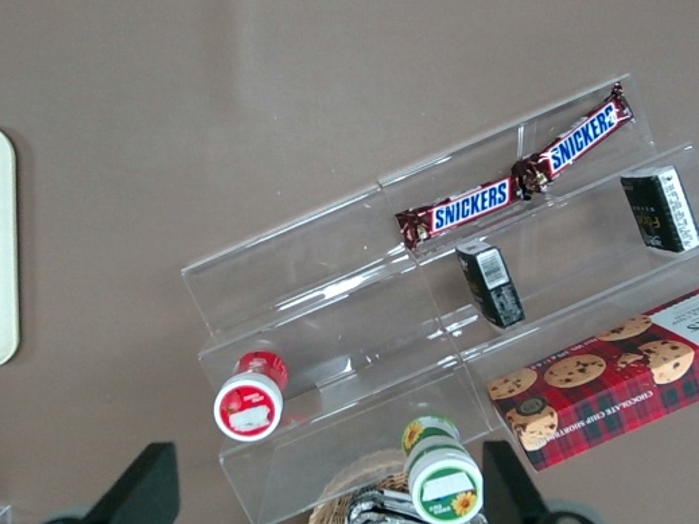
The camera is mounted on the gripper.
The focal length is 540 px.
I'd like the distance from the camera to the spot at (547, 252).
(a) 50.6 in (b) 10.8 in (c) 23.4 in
(c)
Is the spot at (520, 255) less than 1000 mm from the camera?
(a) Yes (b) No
(a)
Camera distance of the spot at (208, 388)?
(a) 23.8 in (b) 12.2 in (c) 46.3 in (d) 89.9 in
(a)
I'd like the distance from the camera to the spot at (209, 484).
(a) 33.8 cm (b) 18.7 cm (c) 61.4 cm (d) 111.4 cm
(c)
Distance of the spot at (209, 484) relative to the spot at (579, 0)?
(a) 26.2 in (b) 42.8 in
(a)
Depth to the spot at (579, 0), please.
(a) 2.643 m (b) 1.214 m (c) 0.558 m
(c)
